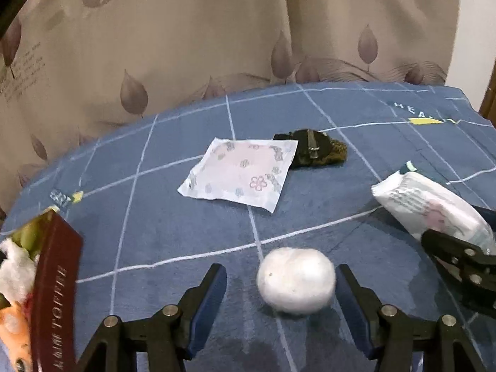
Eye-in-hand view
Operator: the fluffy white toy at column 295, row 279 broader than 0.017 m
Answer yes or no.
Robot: Yes.
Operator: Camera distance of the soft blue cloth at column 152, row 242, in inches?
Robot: 6.1
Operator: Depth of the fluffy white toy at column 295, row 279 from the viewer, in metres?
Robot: 0.103
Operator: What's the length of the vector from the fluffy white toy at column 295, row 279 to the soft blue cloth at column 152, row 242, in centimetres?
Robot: 12.5
